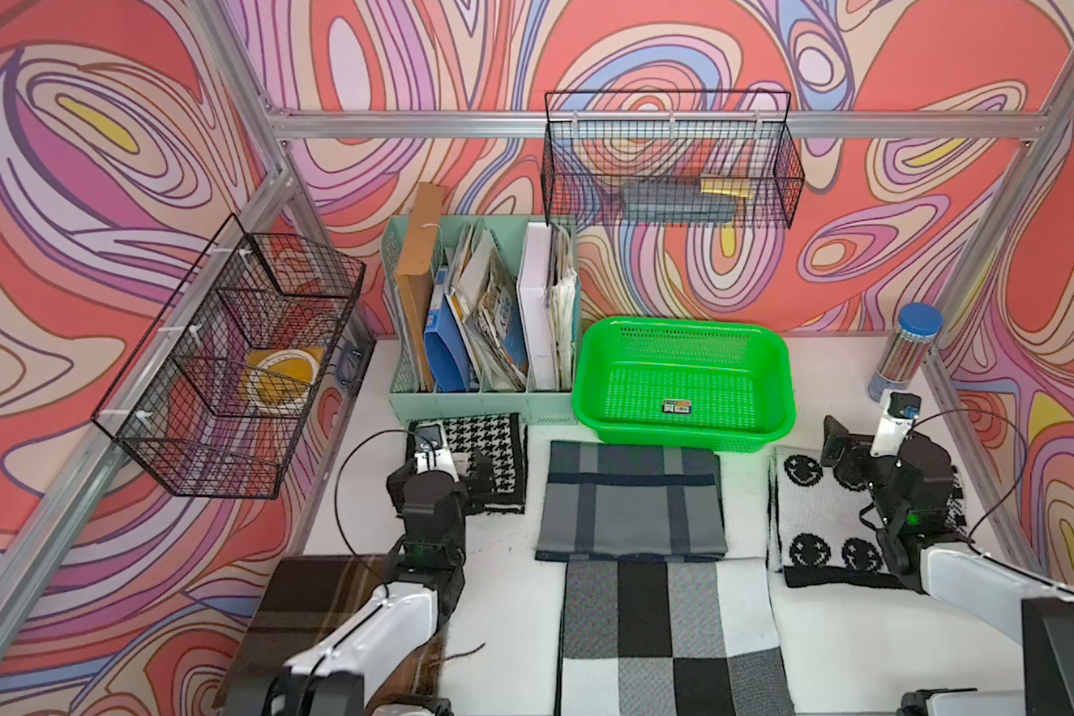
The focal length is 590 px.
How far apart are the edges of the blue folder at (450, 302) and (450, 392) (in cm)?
15.9
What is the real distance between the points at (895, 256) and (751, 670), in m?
0.793
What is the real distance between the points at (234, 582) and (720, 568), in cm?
70.5
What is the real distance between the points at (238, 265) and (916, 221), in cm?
109.7
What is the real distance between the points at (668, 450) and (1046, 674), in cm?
62.7
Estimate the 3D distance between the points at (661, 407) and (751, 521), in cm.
27.0
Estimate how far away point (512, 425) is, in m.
1.018
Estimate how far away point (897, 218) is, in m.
1.070
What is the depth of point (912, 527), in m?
0.707
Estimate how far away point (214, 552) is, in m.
0.817
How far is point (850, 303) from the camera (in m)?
1.217
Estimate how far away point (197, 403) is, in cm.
73.0
